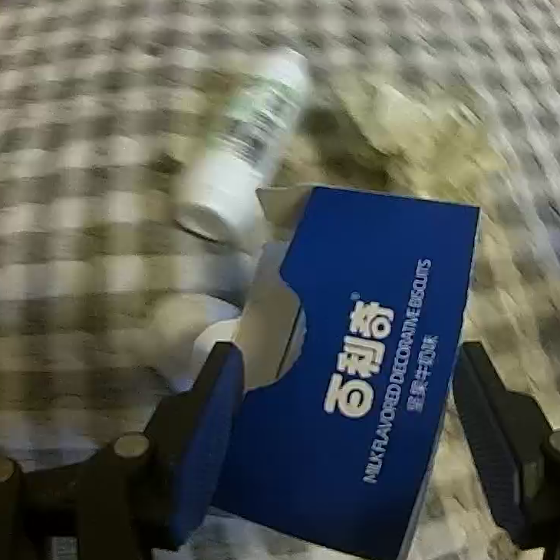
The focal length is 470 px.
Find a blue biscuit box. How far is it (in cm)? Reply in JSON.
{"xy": [350, 326], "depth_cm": 11.1}
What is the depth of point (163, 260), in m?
0.200
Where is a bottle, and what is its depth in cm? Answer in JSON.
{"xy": [218, 205], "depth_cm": 18.6}
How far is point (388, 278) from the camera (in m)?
0.117
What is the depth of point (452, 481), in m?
0.183
